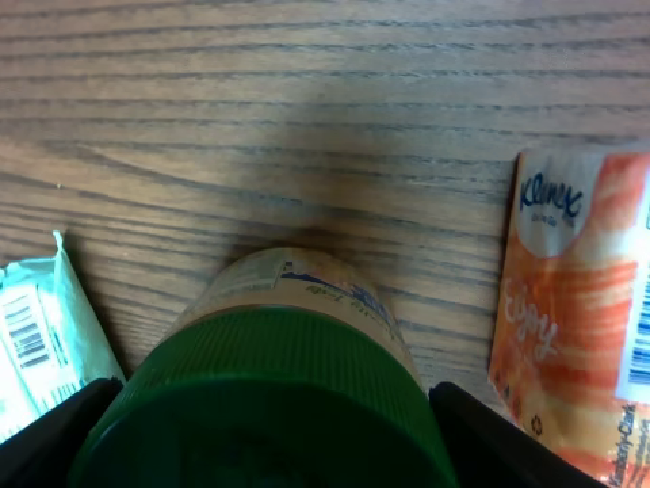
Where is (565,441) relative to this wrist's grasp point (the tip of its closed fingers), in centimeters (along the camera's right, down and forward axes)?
(6.3, 0.9, 0.7)

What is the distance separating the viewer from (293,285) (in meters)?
0.095

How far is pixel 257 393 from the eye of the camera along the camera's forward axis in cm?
6.1

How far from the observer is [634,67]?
12.9 cm

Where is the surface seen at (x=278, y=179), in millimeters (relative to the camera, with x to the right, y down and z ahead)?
(-15, -21, 140)

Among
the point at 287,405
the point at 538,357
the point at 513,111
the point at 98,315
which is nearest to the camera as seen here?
the point at 287,405

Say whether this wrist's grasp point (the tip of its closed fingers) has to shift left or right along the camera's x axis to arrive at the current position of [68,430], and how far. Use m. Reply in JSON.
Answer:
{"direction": "left", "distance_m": 0.031}

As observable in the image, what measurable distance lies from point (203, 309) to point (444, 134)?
8.9 centimetres

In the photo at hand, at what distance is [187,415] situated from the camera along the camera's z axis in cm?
6.1

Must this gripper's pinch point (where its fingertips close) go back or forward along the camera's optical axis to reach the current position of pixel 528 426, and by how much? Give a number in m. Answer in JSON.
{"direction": "forward", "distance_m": 0.021}

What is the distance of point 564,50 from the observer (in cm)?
12.9

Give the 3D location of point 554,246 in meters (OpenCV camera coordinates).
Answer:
(0.053, 0.000, 0.107)

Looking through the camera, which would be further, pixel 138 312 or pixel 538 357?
pixel 138 312

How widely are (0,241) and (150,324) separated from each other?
0.065 m

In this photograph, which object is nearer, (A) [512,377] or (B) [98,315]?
(A) [512,377]

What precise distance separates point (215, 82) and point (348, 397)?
0.361ft

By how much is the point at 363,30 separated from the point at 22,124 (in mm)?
118

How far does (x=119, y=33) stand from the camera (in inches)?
5.27

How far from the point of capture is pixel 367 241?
14.3cm

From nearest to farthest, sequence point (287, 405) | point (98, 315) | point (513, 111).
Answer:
point (287, 405), point (513, 111), point (98, 315)

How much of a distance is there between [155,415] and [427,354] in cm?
10.6

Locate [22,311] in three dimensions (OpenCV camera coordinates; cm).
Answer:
(-10.1, 2.2, 13.6)

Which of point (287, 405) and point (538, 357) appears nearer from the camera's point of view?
point (287, 405)

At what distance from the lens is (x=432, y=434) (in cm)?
7.2

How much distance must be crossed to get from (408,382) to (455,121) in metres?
0.084

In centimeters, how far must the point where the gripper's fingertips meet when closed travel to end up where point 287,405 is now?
3.6

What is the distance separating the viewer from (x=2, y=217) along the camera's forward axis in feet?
0.486
